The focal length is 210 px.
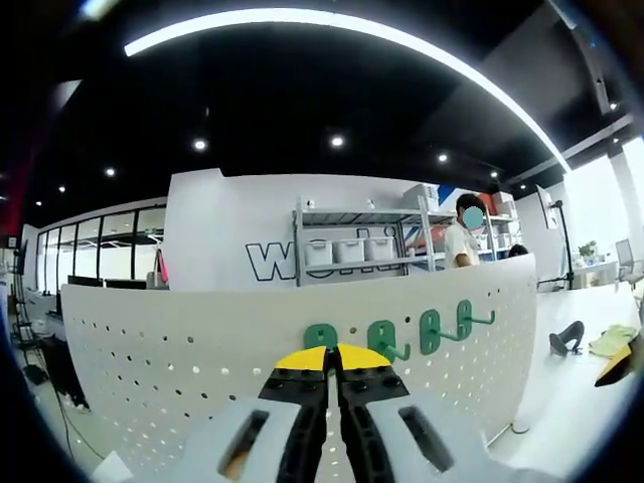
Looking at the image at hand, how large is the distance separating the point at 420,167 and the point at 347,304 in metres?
3.509

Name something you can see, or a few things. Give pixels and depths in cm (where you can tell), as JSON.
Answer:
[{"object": "yellowish cloth", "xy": [614, 342]}, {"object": "black hook", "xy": [567, 337]}, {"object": "white pegboard mounting plate", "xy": [181, 352], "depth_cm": 12.4}, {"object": "person", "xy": [465, 236]}]

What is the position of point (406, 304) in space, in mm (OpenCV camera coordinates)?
(68, 50, 170)

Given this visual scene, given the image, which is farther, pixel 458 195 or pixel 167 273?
pixel 458 195

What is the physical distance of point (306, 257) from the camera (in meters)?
2.081

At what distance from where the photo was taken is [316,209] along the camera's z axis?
2.122m

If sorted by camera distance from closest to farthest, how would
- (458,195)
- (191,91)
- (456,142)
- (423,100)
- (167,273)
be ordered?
(191,91)
(423,100)
(167,273)
(456,142)
(458,195)

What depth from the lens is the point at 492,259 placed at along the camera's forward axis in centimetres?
256.2

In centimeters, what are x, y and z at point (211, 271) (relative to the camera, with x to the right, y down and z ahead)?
(-134.7, 28.5, 220.6)

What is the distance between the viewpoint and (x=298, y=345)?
14.6cm

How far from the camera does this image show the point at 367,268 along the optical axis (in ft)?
8.937

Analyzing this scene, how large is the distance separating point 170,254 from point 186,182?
0.937 meters

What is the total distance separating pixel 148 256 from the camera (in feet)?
8.119

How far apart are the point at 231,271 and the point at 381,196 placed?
230.4 centimetres

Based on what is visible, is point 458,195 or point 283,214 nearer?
point 283,214

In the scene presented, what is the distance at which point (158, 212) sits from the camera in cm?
264.6

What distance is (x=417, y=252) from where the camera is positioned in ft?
8.409

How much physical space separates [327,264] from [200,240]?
5.005ft
